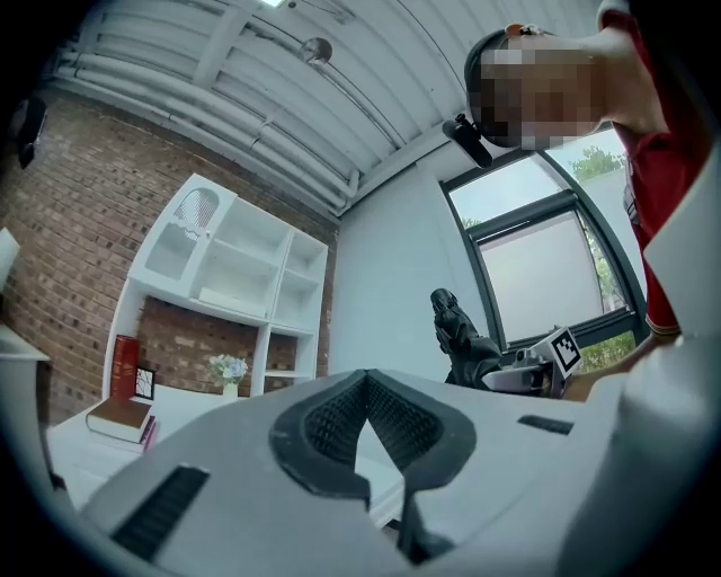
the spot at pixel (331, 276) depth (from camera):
173 cm
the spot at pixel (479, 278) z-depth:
97 cm
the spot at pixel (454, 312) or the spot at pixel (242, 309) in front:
The spot at pixel (454, 312)
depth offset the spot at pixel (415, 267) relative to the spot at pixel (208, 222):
45 cm
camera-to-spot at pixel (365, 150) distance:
154 cm
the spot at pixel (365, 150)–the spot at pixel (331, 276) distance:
143 cm
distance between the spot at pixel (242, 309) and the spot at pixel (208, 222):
50 cm
